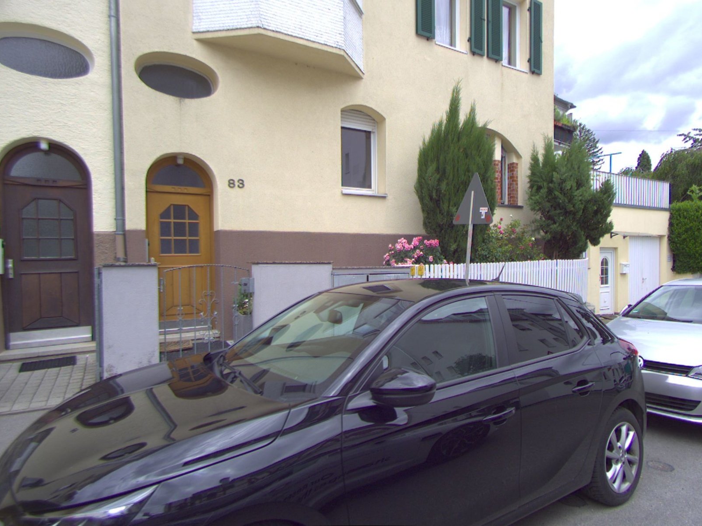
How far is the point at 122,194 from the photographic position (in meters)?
6.27

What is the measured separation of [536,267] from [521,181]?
129 inches

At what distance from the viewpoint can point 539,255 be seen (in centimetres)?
975

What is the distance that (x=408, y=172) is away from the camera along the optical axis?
8738 millimetres

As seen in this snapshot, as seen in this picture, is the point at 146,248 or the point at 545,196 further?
the point at 545,196

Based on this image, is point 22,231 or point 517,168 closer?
point 22,231

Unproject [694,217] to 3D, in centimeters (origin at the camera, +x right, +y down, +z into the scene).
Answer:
(1152, -147, 1404)

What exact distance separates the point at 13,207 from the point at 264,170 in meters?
3.41

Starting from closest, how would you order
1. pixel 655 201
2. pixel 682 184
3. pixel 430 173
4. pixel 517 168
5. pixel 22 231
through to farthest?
pixel 22 231 → pixel 430 173 → pixel 517 168 → pixel 655 201 → pixel 682 184

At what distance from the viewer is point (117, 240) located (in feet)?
20.4

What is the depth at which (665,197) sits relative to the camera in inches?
673

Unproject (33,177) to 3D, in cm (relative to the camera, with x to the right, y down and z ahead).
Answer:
(-431, -111, 605)

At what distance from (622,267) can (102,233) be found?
546 inches

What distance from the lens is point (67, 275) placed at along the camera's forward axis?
6264 mm

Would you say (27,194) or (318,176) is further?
(318,176)

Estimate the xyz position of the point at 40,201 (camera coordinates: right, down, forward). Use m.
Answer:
(-4.27, -0.81, 6.12)

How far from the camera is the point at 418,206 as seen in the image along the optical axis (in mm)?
8270

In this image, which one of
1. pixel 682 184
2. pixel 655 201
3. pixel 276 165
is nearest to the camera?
pixel 276 165

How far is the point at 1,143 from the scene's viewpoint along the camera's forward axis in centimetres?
570

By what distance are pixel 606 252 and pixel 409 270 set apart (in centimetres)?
963

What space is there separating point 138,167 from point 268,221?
6.68 feet

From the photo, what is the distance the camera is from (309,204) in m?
7.71

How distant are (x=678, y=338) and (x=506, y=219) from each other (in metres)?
6.34
